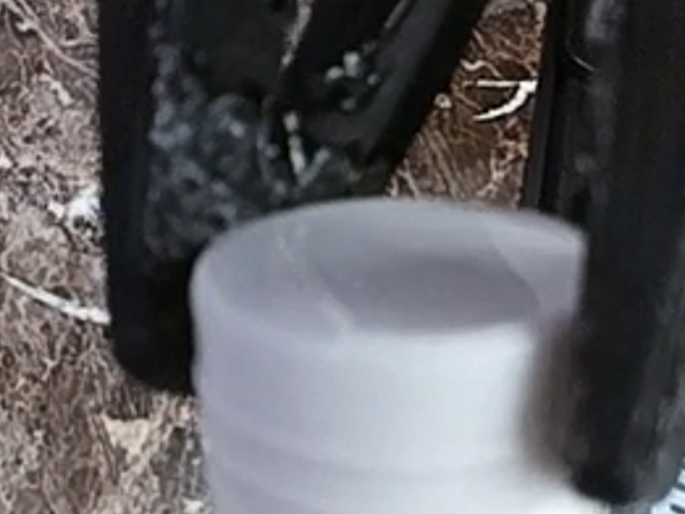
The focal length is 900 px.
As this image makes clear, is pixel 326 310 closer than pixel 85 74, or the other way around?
pixel 326 310

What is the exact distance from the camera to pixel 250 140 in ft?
0.184

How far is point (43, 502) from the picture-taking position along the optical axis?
0.247 meters

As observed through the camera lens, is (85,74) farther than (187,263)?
Yes

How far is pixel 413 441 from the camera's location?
41 mm

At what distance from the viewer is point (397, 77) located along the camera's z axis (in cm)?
7.2

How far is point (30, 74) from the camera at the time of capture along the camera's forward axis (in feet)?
1.010

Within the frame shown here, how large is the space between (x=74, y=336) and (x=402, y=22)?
22.5 cm

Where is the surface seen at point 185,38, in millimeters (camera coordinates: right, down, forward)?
(-9, -12, 49)

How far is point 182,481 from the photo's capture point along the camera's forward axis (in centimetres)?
27.1

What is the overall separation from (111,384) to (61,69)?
12.0cm

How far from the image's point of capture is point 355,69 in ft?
0.226

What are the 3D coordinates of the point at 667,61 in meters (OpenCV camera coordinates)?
(0.014, -0.008, 0.036)

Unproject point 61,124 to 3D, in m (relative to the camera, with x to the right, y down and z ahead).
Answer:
(-0.099, -0.047, 0.306)

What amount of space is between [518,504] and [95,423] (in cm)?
24.0

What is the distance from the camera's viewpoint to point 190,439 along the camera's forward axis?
278 millimetres

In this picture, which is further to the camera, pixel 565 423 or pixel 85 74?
pixel 85 74

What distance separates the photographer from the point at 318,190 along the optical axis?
6.4 centimetres

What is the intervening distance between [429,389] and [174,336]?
1.8 cm

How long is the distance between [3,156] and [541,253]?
0.899 feet
